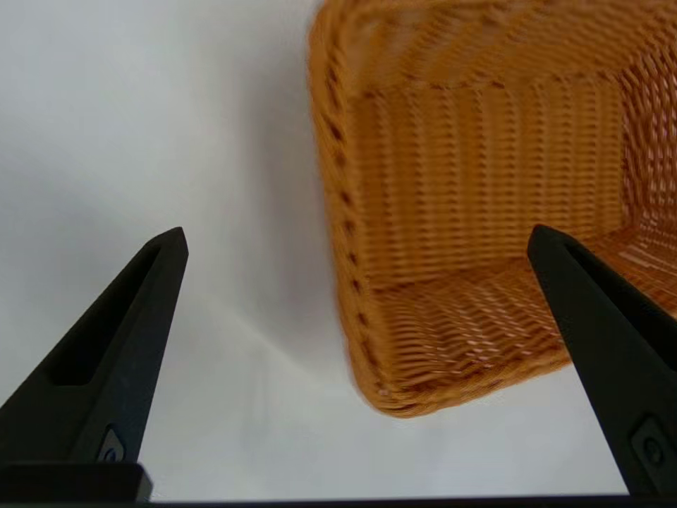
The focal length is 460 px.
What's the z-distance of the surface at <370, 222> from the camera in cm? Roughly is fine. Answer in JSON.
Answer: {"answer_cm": 29}
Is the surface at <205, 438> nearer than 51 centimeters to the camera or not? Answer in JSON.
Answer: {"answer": true}
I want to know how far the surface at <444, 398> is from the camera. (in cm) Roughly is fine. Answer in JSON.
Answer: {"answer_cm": 23}
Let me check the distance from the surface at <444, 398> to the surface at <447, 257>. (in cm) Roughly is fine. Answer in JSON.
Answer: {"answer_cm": 11}
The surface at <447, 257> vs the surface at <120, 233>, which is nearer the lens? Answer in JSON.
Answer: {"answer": "surface at <120, 233>"}
